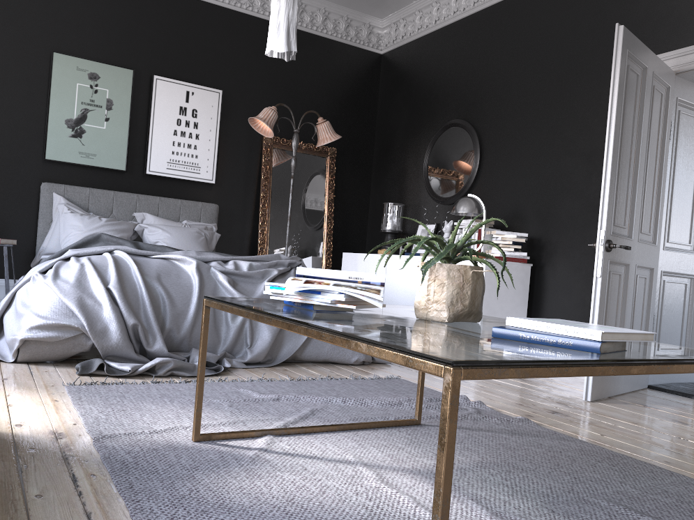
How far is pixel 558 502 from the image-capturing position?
6.62 feet

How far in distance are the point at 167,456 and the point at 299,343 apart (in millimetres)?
2217

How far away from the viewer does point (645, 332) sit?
1.55 meters

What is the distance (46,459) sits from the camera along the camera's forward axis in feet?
6.73

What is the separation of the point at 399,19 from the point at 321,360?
499 centimetres

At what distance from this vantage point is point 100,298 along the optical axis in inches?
147

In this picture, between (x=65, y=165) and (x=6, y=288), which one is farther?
(x=65, y=165)

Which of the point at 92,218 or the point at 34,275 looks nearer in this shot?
the point at 34,275

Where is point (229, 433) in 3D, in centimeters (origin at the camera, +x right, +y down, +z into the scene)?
(-46, 68, 241)

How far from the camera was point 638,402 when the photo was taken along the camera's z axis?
3.99 m

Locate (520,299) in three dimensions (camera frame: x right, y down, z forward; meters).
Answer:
(1.54, 0.35, 5.49)

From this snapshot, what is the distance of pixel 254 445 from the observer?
2.37m

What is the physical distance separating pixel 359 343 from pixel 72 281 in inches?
115

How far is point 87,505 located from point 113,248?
2.77 m

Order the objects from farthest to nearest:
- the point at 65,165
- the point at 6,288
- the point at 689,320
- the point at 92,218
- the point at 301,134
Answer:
the point at 301,134 > the point at 65,165 > the point at 92,218 > the point at 6,288 > the point at 689,320

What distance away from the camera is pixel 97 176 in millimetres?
6396

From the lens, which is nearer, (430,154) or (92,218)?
(92,218)

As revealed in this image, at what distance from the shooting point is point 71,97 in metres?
6.21

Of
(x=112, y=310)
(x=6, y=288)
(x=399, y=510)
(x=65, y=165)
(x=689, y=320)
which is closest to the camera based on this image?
(x=399, y=510)

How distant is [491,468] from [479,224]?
0.97m

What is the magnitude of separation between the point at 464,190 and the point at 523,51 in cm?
145

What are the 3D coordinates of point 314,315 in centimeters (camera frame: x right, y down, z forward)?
(-10, 17, 188)

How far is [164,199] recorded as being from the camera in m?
6.60
